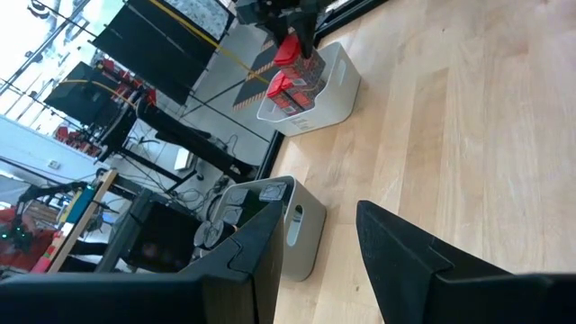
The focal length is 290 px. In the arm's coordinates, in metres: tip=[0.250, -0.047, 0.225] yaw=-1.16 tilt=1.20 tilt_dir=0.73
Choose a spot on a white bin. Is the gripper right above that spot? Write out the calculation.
White bin: at (330, 112)
Going straight down, the gripper lands: below the picture
Error right in the picture ≈ -0.098 m
Error up in the picture ≈ 0.362 m
Picture right, in the arm's axes = (cos(yaw), sin(yaw)) = (cos(-1.16), sin(-1.16)) = (0.399, -0.917)
Picture up, in the arm's axes = (-sin(yaw), cos(yaw)) = (0.917, 0.399)
Move = error right · picture right + error up · picture up = -0.098 · (0.399, -0.917) + 0.362 · (0.917, 0.399) = (0.293, 0.234) m
Target = tip + move = (0.250, -0.047) + (0.293, 0.234) = (0.543, 0.187) m
Distance to move = √(0.293² + 0.234²) = 0.375 m
Lined up (within 0.02 m)? 0.375 ≥ 0.02, so no
